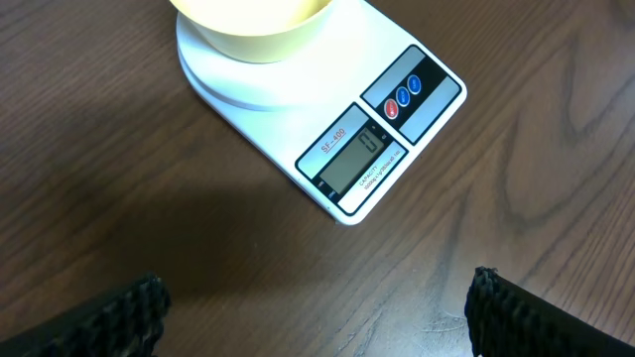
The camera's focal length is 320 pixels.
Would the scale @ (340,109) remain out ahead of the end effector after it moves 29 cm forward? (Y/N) N
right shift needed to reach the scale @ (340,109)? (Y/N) Y
